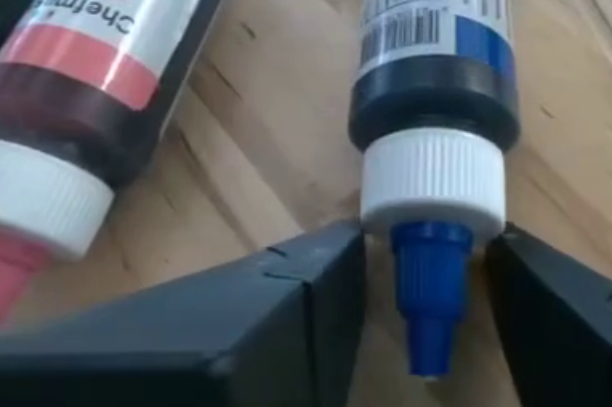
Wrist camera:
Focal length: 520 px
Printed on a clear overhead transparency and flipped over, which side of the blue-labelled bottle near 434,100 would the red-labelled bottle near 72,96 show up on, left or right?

right

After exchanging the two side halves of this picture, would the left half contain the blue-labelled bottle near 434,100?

yes

